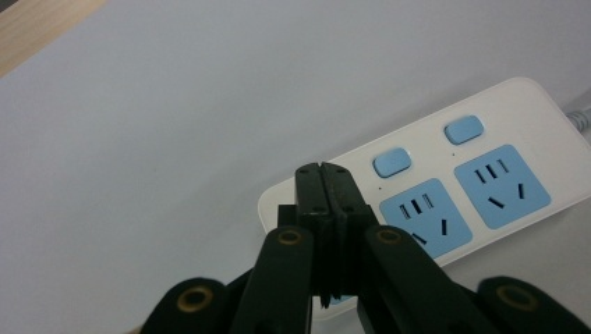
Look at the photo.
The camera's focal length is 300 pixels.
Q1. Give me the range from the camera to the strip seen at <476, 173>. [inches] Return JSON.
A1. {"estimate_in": 6.0}

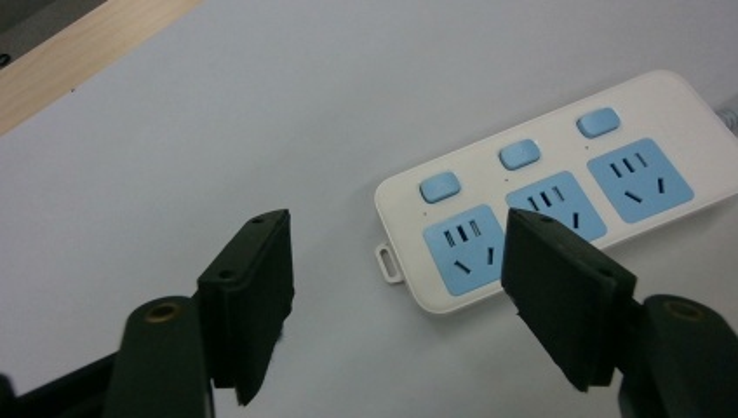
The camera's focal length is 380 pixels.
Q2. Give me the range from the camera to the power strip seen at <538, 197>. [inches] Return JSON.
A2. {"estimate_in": 6.9}

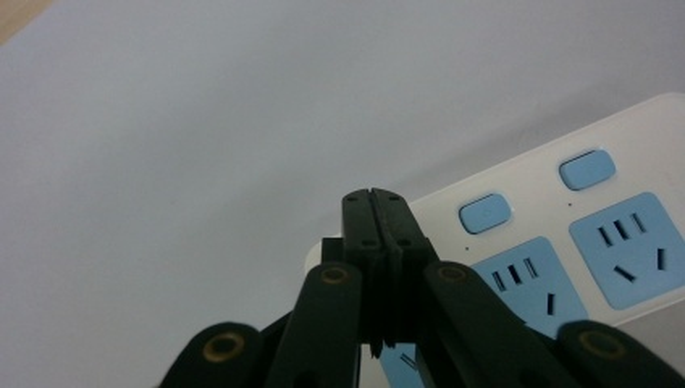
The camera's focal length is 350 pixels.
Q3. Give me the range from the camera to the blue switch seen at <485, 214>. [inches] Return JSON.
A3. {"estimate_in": 5.3}

